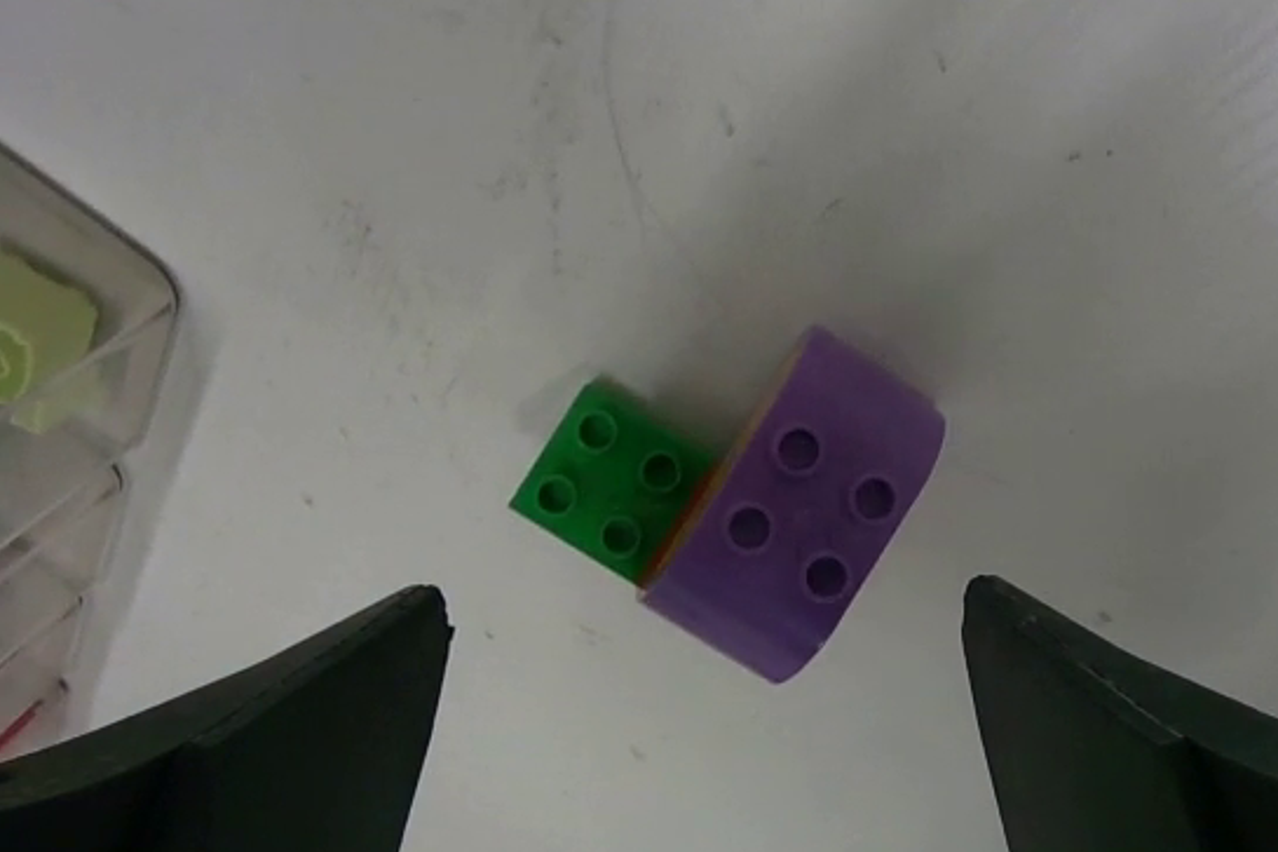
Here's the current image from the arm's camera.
the purple lego at 796,517 length: 6.1 centimeters.
the purple lego at 796,517 width estimate: 3.2 centimeters.
